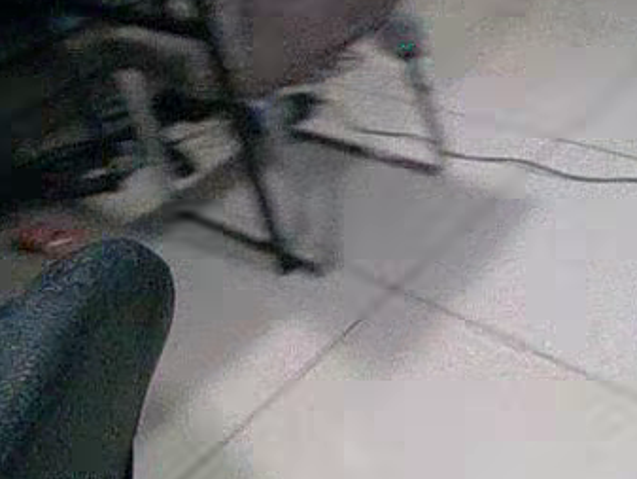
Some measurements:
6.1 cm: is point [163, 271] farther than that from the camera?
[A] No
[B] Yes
[B]
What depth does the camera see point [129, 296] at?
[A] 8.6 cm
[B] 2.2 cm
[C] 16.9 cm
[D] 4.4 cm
[A]
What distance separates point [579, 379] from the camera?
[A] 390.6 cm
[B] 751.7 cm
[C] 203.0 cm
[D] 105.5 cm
[D]
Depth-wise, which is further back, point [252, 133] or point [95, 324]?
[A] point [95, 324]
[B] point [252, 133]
[B]
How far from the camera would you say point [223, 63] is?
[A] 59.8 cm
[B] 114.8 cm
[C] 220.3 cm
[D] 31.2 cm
[B]
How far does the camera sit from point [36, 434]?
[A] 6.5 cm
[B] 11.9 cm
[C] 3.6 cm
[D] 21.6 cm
[A]
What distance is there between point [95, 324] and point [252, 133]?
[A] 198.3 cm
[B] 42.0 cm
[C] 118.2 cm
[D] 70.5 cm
[C]
